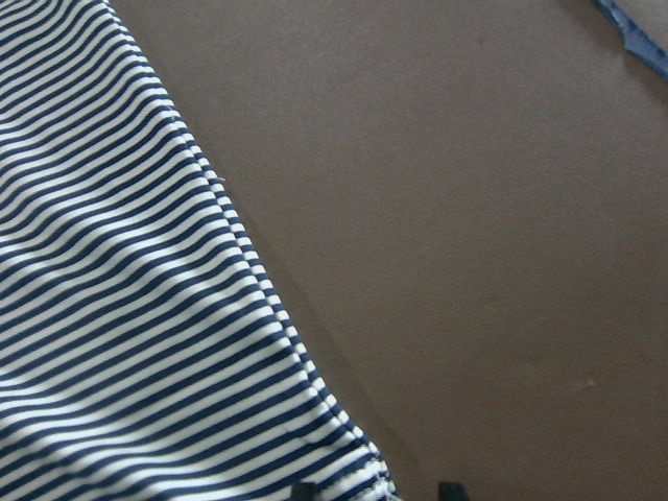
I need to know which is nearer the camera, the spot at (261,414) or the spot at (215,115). The spot at (261,414)
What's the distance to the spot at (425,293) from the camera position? 167 mm
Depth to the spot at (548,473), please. 149 mm
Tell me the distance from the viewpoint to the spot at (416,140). 181 mm
